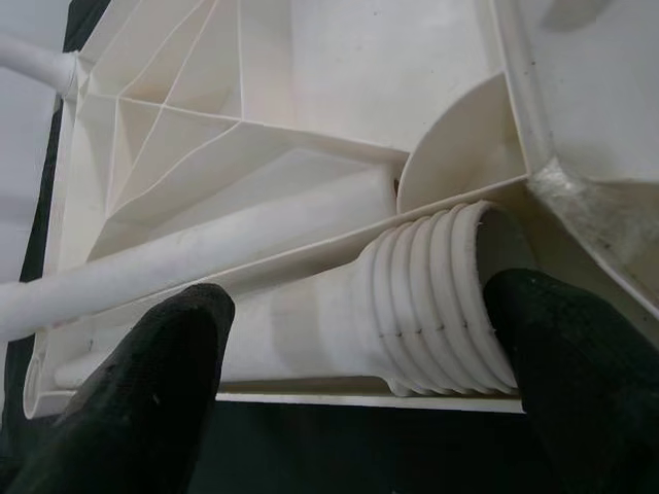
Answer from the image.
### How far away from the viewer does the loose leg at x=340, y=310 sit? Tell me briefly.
Maybe 11cm.

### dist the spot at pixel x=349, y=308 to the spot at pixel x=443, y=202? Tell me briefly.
Somewhere around 4cm.

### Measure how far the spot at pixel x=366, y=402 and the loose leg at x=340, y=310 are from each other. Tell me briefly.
approx 3cm

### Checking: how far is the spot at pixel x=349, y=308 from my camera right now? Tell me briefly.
11cm.

